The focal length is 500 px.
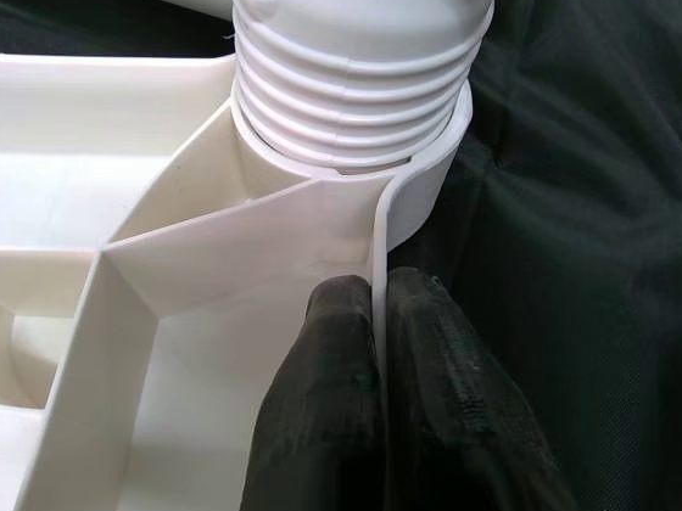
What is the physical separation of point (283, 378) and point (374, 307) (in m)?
0.02

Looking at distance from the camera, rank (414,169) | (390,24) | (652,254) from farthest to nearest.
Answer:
(652,254) → (414,169) → (390,24)

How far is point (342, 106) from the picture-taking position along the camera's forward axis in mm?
96

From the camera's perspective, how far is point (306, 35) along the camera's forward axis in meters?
0.08

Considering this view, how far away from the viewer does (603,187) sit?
155 millimetres

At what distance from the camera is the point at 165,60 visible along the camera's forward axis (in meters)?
0.13

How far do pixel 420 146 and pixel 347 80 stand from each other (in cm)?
2.6

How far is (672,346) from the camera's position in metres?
0.13

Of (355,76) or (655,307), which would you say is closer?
(355,76)

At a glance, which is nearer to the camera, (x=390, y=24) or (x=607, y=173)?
(x=390, y=24)

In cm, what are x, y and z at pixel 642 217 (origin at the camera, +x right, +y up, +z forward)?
(9.0, 1.2, 15.1)

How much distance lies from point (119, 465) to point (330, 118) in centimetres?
9.6

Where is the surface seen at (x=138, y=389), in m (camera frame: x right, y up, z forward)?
(-0.052, -0.035, 0.128)

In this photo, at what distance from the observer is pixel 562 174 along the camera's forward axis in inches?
6.22

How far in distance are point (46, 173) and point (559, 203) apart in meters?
0.17

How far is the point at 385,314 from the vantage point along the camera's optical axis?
0.08 meters

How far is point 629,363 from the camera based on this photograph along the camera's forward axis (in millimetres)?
127

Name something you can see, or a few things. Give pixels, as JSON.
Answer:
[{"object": "corner socket", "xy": [437, 172]}]
